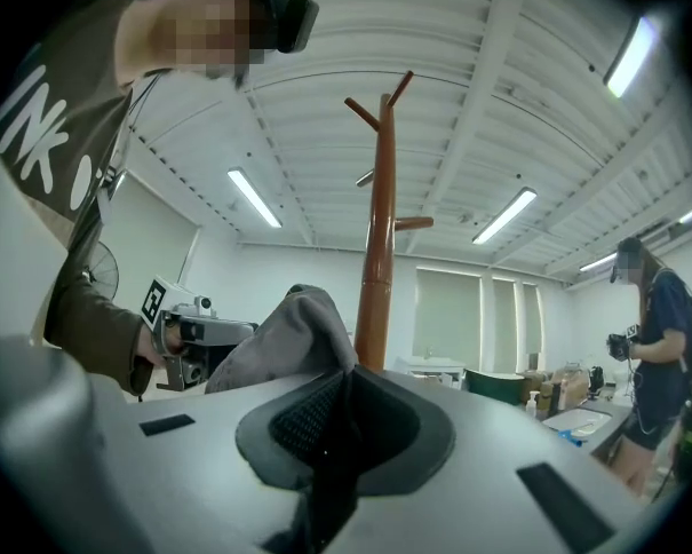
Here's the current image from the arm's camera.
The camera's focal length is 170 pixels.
Work out whether the spot at pixel (413,214) or the spot at pixel (468,266) is the more distant one.
Answer:
The farther one is the spot at pixel (468,266).
I'd like the distance from the camera to the spot at pixel (439,134).
Answer:
Around 125 centimetres.
depth from camera for the spot at pixel (426,276)
Answer:
That's 331 centimetres.
